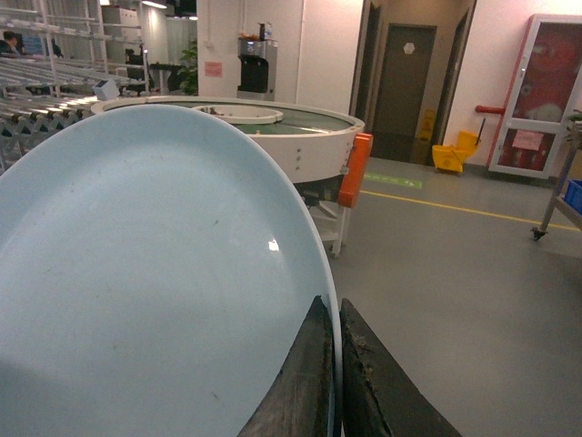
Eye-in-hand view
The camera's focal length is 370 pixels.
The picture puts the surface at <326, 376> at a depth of 7.2 centimetres.
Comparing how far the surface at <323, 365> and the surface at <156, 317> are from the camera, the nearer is the surface at <323, 365>.
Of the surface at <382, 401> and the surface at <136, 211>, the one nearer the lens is the surface at <382, 401>.
